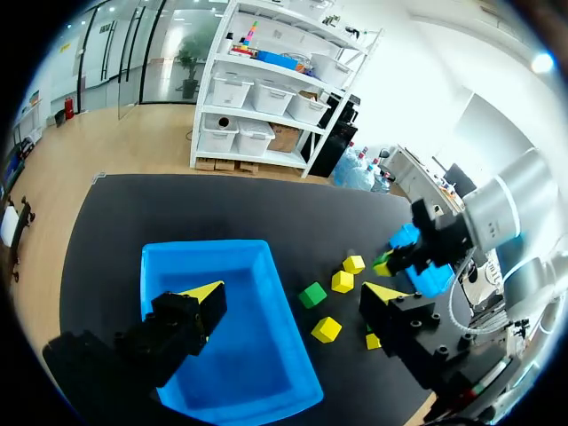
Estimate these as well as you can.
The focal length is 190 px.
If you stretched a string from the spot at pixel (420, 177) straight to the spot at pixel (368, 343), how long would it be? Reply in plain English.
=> I'd say 3.3 m.
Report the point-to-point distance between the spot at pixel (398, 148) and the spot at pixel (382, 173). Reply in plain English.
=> 1.2 m or so.
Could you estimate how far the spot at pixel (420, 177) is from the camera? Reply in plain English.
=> Depth: 2.6 m.
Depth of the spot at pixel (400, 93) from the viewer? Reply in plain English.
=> Looks like 2.0 m.
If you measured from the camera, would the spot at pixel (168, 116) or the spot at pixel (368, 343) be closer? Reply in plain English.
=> That would be the spot at pixel (368, 343).
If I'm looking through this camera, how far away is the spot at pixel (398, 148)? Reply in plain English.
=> About 2.6 m.
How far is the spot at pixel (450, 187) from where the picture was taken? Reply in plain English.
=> 1.9 m from the camera.
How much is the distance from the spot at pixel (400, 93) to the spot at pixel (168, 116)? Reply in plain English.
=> Close to 3.3 m.
